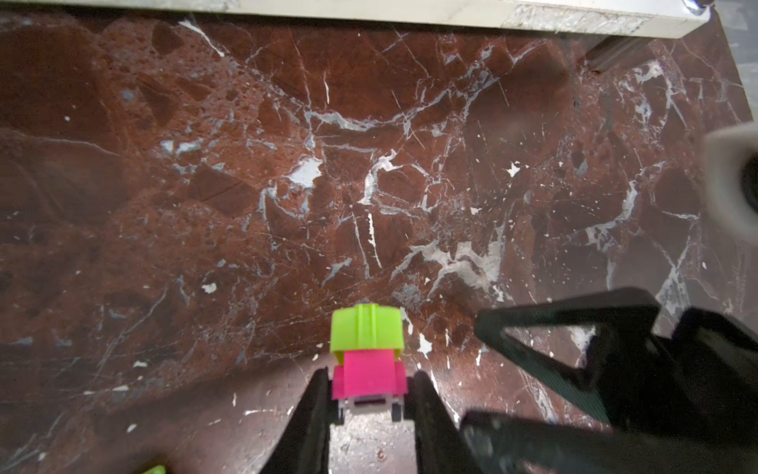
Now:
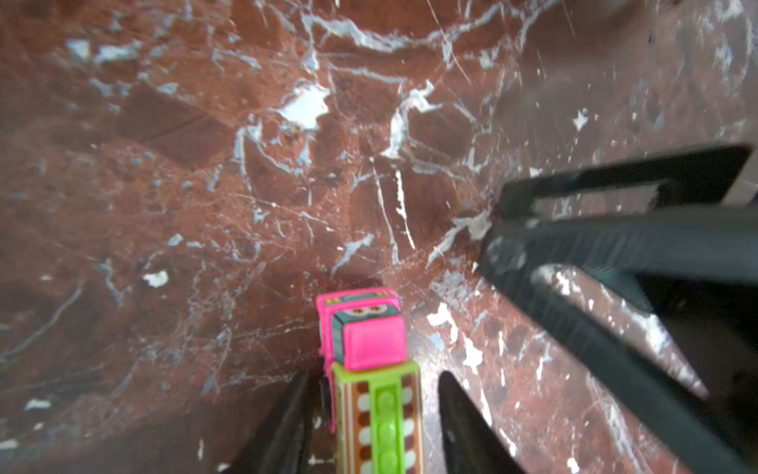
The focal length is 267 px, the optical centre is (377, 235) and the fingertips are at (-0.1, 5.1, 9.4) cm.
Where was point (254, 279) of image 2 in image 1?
[270, 289]
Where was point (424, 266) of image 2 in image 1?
[388, 280]
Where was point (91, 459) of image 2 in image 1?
[169, 400]
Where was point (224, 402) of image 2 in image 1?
[249, 369]
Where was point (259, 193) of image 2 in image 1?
[274, 231]
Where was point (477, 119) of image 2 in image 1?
[429, 174]
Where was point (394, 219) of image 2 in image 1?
[367, 247]
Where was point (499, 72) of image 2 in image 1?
[446, 139]
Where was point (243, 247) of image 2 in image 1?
[263, 267]
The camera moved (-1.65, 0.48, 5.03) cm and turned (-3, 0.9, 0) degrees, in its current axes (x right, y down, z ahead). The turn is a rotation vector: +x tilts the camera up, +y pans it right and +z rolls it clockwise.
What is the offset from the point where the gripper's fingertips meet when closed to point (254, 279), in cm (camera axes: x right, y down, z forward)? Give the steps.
Same point in image 1: (270, 289)
Lens distortion: small
Corrected for the turn = (270, 289) rotated by (3, -0.9, 0) degrees = (266, 275)
Disparity in x = 266 - 254 = 12 px
Pixels from centre = 266 - 377 = -111 px
Depth = (focal length * move right - pixels from centre * move ahead) / disparity = (267 * (-1.65) - (-111) * 5.03) / 12 = (-440.55 - (-558.33)) / 12 = 117.78 / 12 = 9.8 cm
Right of the camera = (x - centre x) * depth / focal length = (254 - 377) * 9.8 / 267 = -4.5 cm
Down from the camera = (y - centre y) * depth / focal length = (279 - 235) * 9.8 / 267 = 1.6 cm
From the fingertips = (right, down, depth) - fingertips = (-4.5, 1.6, 9.8) - (-0.1, 5.1, 9.4) = (-4.4, -3.5, 0.4) cm
Between the fingers? no
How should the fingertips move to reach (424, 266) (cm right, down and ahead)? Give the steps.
Same point in image 1: (388, 280)
Lens distortion: small
Corrected for the turn = (388, 280) rotated by (3, -0.9, 0) degrees = (384, 266)
Disparity in x = 384 - 424 = -40 px
Pixels from centre = 384 - 377 = 7 px
Depth = (focal length * move right - pixels from centre * move ahead) / disparity = (267 * (-1.65) - 7 * 5.03) / (-40) = (-440.55 - 35.21) / (-40) = -475.76 / (-40) = 11.9 cm
Right of the camera = (x - centre x) * depth / focal length = (424 - 377) * 11.9 / 267 = 2.1 cm
Down from the camera = (y - centre y) * depth / focal length = (266 - 235) * 11.9 / 267 = 1.4 cm
From the fingertips = (right, down, depth) - fingertips = (2.1, 1.4, 11.9) - (-0.1, 5.1, 9.4) = (2.2, -3.7, 2.5) cm
Between the fingers? no
